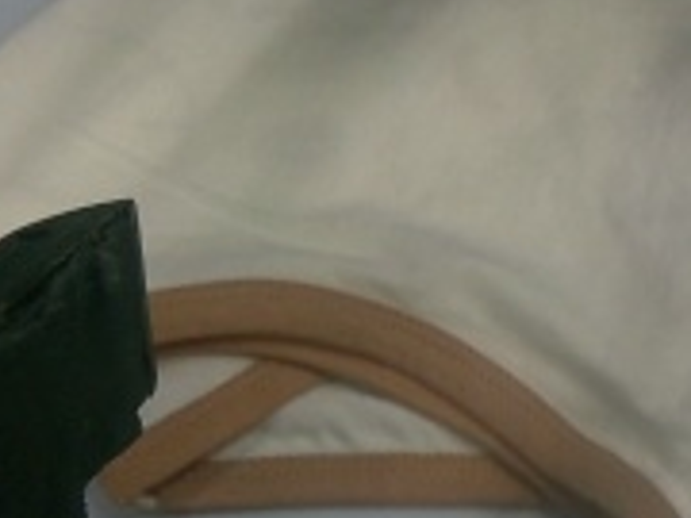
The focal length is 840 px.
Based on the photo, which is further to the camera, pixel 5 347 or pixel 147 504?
pixel 147 504

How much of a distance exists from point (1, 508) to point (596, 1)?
220 mm

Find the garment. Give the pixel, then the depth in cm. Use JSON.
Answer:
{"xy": [428, 132], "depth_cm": 22.0}

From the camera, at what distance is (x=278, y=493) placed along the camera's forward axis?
0.576 ft

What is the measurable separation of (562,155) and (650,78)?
39 mm

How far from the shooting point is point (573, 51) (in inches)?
9.06

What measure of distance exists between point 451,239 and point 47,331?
0.452 ft

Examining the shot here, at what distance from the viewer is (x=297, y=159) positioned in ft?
0.717

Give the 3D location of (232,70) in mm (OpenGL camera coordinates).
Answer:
(-31, 53, -237)

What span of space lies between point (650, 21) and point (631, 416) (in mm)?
124

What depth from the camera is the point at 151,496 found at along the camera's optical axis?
178mm

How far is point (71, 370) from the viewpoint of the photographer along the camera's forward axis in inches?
3.06

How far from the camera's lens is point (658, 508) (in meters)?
0.162

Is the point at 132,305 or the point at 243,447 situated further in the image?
the point at 243,447

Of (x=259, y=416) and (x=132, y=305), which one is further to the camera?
(x=259, y=416)

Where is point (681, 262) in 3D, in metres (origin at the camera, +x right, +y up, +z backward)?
(0.081, -0.001, -0.192)

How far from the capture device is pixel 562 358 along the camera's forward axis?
0.600ft

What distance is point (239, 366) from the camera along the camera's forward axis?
189 millimetres
